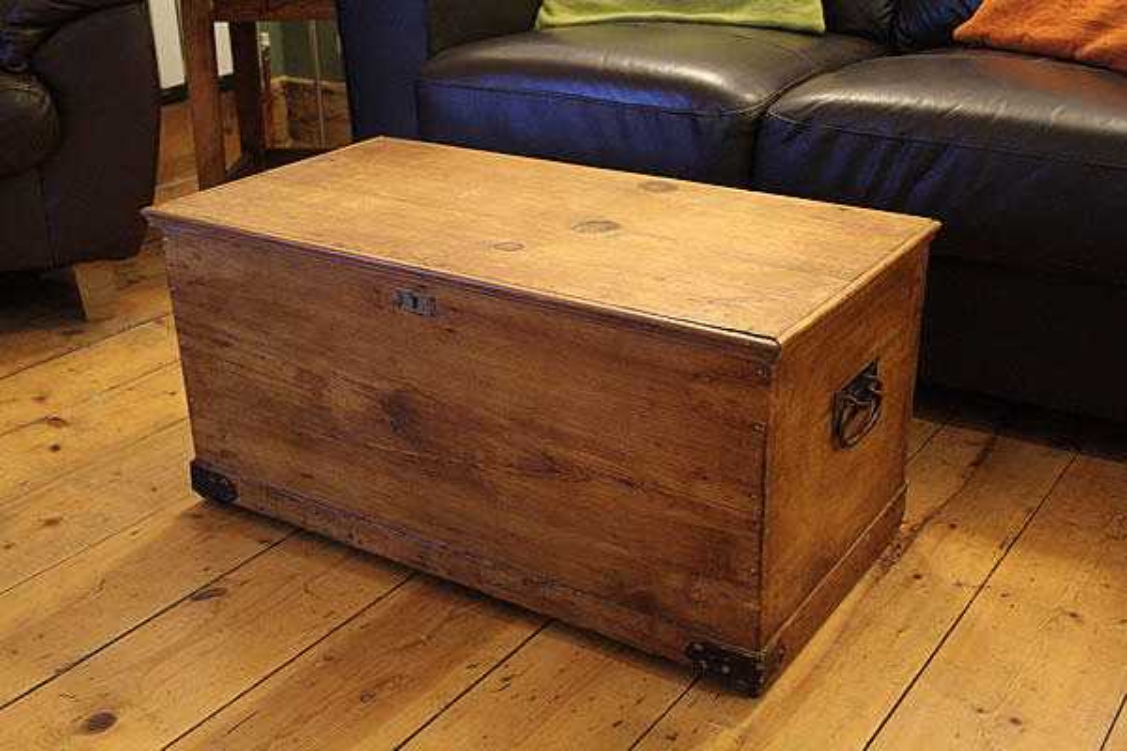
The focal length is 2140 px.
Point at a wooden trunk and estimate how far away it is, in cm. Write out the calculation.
Location: (556, 382)
Opposite edges: (173, 297), (900, 460)
Size in the image = √((900 − 173)² + (460 − 297)²) = 745 px
Real size ≈ 88.5 cm
Distance from the camera = focal length × real size / size in the image = 2140 × 88.5 / 745 = 254.2 cm
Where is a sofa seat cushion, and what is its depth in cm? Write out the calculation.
Location: (624, 94)
Opposite edges: (421, 106), (879, 53)
Size in the image = √((879 − 421)² + (106 − 53)²) = 461 px
Real size ≈ 68.7 cm
Distance from the camera = focal length × real size / size in the image = 2140 × 68.7 / 461 = 318.9 cm
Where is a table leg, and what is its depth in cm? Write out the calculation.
Location: (248, 92)
Opposite edges: (243, 23), (256, 168)
Size in the image = √((256 − 243)² + (168 − 23)²) = 146 px
Real size ≈ 28.2 cm
Distance from the camera = focal length × real size / size in the image = 2140 × 28.2 / 146 = 413.3 cm
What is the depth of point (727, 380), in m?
2.333
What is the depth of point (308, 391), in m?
2.692
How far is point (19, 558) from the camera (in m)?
2.763
